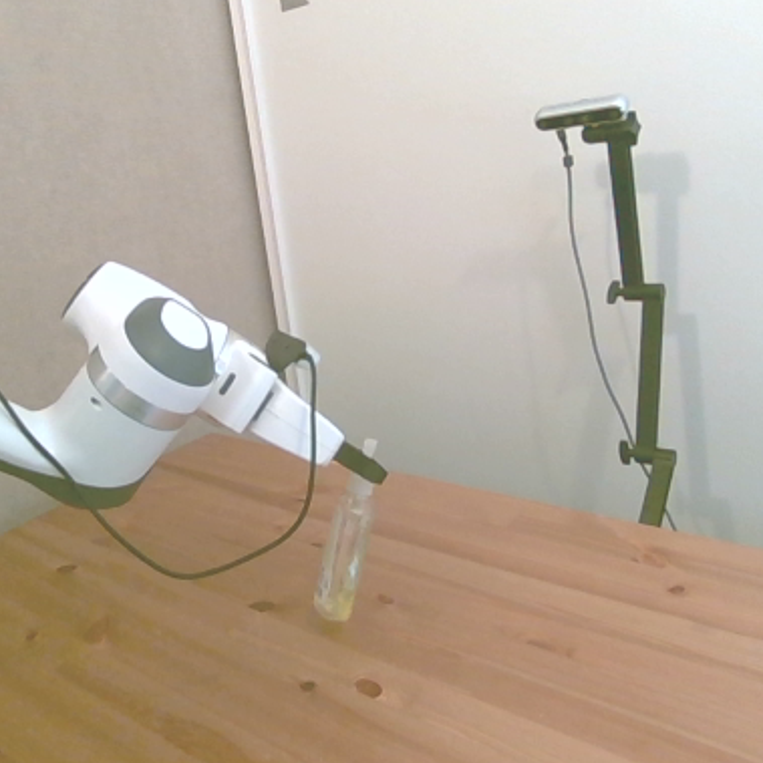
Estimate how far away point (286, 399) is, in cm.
69.0
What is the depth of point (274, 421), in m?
0.688
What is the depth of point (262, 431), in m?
0.689
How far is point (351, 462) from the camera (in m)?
0.796
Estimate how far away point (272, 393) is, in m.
0.696
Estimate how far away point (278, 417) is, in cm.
68.8
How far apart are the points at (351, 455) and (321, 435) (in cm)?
10.6
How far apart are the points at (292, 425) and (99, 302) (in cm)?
19.3
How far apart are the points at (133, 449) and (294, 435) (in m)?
0.139
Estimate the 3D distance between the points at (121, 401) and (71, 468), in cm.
6.9
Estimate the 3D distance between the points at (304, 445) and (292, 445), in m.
0.011
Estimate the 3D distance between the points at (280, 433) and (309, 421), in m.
0.027
